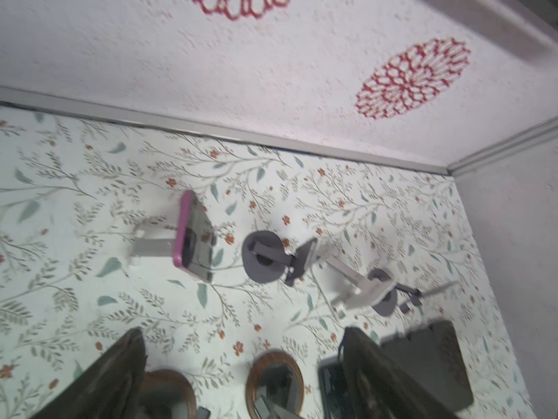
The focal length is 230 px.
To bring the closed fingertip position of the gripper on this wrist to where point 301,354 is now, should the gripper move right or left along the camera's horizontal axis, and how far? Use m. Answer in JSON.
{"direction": "right", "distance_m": 0.047}

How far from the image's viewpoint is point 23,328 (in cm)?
22.7

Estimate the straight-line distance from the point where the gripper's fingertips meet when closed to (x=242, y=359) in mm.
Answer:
291

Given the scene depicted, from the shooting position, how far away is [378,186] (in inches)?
23.63

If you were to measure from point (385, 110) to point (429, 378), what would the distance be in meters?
0.49

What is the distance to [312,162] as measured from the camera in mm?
517

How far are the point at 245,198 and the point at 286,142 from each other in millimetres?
175

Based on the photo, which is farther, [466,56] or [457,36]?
[466,56]

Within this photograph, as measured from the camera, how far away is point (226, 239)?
1.231 ft

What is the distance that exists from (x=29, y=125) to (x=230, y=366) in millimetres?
425

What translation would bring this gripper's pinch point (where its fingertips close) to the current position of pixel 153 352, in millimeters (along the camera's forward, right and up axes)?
(191, -148, -123)

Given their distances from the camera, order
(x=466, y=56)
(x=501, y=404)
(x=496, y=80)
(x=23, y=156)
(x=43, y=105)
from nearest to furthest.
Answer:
(x=23, y=156)
(x=43, y=105)
(x=466, y=56)
(x=496, y=80)
(x=501, y=404)

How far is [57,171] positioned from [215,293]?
273mm

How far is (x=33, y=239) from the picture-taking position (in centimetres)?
25.1

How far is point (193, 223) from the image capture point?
228mm

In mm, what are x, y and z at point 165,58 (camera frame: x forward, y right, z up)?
(310, -161, 200)

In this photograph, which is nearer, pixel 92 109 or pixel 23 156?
pixel 23 156

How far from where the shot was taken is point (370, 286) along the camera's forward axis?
0.38 metres

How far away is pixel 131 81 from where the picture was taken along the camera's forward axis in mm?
331

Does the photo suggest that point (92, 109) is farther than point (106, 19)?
Yes

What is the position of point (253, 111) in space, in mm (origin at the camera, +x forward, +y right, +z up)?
(443, -52, 174)

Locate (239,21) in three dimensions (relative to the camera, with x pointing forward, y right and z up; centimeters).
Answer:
(28.8, -5.1, 22.1)

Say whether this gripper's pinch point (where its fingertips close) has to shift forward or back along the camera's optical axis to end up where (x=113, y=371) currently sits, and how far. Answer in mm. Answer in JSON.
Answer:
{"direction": "back", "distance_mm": 33}

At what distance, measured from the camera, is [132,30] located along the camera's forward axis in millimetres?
268

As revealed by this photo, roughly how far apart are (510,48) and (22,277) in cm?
74.9

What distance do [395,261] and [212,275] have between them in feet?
1.34

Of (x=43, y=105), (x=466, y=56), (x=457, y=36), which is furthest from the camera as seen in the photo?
(x=466, y=56)
